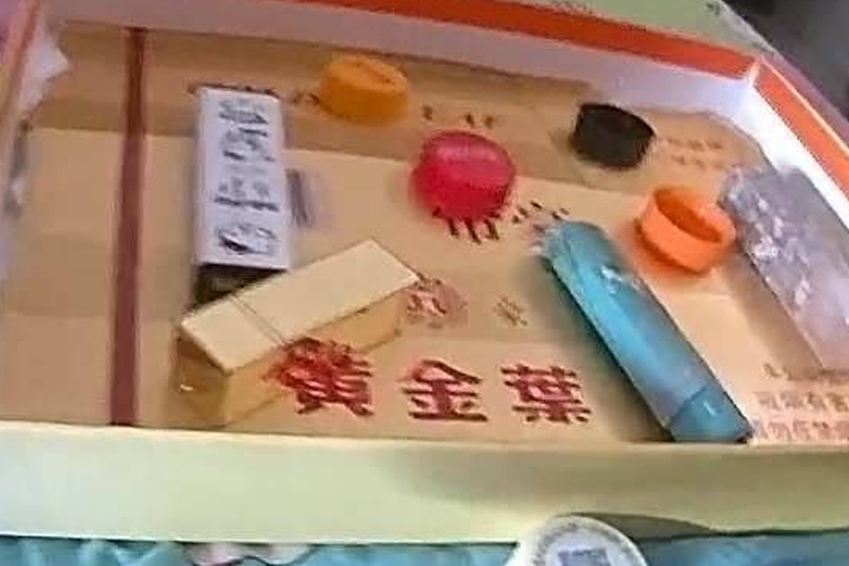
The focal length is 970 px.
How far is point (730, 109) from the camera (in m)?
0.389
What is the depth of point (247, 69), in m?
0.331
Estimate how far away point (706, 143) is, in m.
0.369
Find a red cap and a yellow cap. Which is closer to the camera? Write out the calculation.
Red cap: pixel (463, 175), depth: about 27.7 cm
Yellow cap: pixel (357, 90), depth: about 31.2 cm
Comparison: 27.7 < 31.2
Closer: red cap
